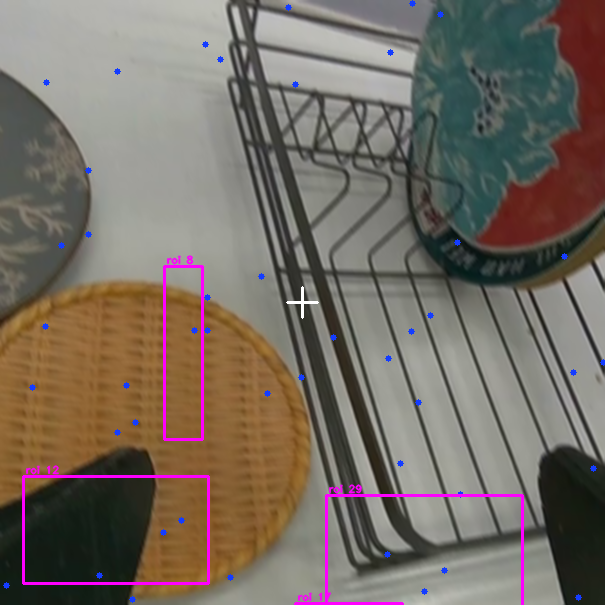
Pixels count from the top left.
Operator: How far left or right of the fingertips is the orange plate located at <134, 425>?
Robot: 12.1 cm left
